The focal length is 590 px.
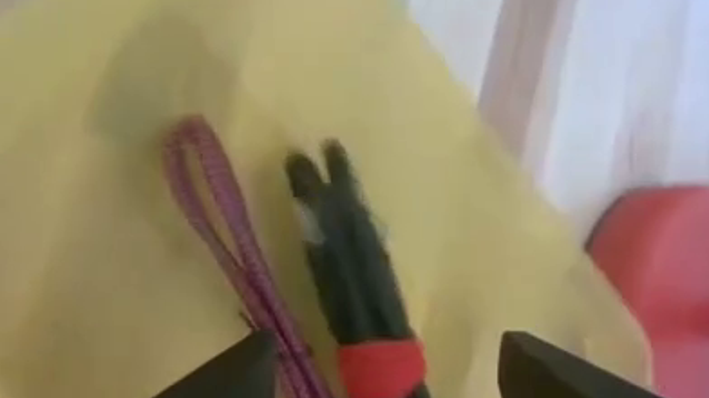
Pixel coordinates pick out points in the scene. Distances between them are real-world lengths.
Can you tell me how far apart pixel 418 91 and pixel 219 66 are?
3.10 inches

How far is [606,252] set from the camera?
26.4 centimetres

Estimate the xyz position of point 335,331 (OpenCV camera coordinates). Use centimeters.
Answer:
(-0.6, 4.1, 17.5)

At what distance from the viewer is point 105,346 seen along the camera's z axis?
15.6 cm

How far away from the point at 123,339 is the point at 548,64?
0.213 metres

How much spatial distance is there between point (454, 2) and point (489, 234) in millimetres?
94

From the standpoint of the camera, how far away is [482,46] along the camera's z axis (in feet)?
0.817

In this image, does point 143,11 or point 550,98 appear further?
point 550,98

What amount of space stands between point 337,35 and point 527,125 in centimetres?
9.8

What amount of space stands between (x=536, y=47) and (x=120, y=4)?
0.177m

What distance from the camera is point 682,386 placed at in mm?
256

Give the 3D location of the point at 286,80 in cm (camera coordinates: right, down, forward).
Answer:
(-2.3, -3.9, 19.6)

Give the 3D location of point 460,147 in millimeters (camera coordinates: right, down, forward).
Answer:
(42, -20, 236)

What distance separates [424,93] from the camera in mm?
228

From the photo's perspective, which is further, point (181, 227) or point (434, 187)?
point (434, 187)

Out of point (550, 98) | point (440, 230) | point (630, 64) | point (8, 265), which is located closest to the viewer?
point (8, 265)

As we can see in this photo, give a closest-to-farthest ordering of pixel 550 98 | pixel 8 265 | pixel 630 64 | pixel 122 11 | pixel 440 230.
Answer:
pixel 8 265 < pixel 122 11 < pixel 440 230 < pixel 550 98 < pixel 630 64

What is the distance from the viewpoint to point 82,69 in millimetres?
162

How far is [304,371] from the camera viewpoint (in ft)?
0.579

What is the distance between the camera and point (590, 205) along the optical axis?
0.912 feet

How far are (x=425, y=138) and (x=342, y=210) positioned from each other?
0.064 m

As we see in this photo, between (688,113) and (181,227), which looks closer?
(181,227)

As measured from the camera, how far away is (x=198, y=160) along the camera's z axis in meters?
0.172
